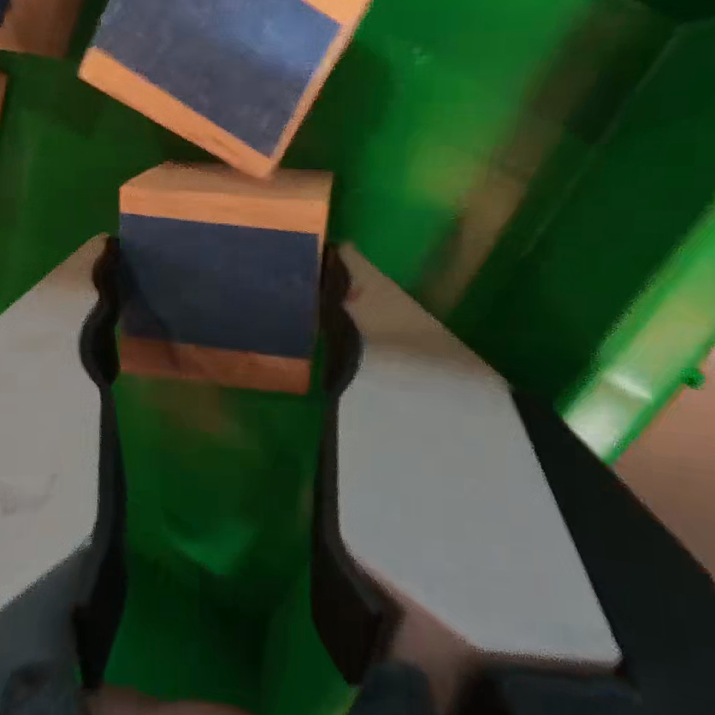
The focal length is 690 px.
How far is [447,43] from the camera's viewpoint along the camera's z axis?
14.7cm

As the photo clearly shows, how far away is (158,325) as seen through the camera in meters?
0.131

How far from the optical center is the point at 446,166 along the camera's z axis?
0.516 ft

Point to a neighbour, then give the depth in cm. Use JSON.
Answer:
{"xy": [224, 17], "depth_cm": 10.9}

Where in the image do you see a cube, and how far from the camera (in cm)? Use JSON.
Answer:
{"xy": [220, 275], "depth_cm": 12.7}

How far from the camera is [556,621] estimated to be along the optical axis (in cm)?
7.2

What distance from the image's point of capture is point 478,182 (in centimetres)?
15.9

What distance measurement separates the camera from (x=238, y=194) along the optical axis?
0.123m
